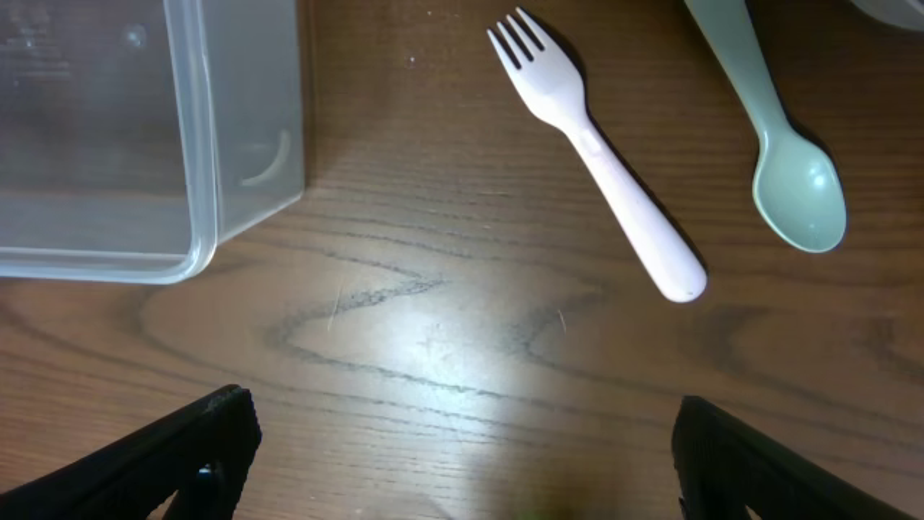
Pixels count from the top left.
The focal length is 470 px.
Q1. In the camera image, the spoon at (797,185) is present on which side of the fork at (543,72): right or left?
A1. right

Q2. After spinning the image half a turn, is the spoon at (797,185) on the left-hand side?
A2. yes

